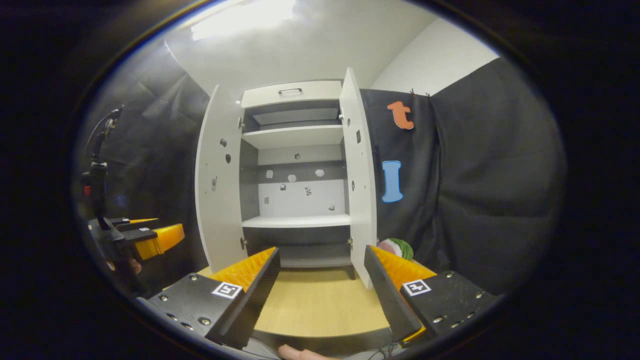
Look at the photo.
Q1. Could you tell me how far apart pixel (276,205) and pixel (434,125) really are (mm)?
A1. 1296 millimeters.

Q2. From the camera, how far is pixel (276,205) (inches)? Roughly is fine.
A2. 36 inches.

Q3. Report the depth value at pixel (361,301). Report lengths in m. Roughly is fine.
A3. 0.42 meters.

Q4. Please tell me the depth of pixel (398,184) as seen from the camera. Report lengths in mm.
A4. 993 millimeters.

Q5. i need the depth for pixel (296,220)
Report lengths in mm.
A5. 709 millimeters.

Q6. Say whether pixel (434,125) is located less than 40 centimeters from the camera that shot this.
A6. Nope.

